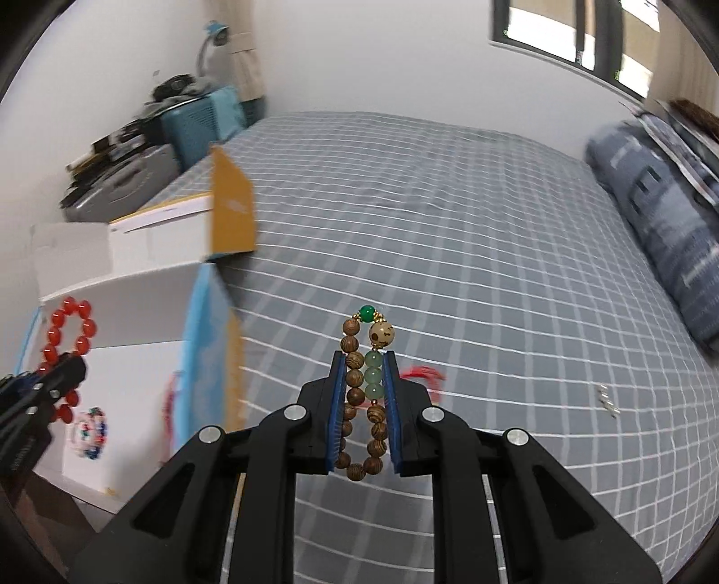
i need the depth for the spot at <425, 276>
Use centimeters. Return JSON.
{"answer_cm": 40.7}
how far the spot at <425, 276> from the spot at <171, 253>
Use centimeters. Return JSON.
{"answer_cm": 45.6}
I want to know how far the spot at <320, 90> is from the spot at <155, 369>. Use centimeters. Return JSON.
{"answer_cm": 117.6}
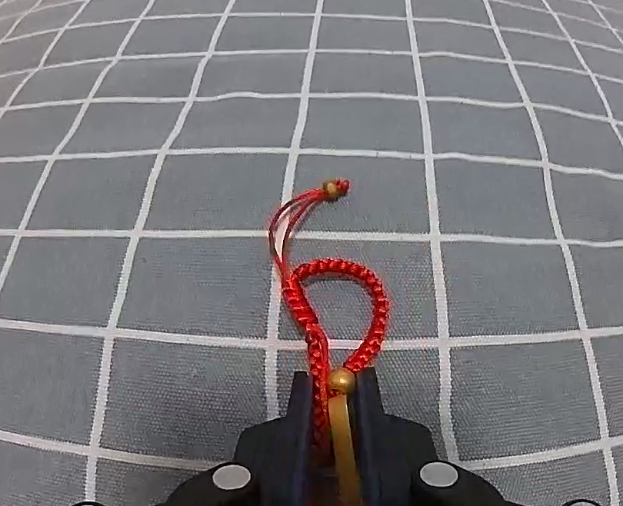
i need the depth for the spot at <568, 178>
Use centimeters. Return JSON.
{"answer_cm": 17.2}
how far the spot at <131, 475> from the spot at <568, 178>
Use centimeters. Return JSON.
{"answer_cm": 18.9}
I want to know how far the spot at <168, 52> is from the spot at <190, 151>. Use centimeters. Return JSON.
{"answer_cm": 7.8}
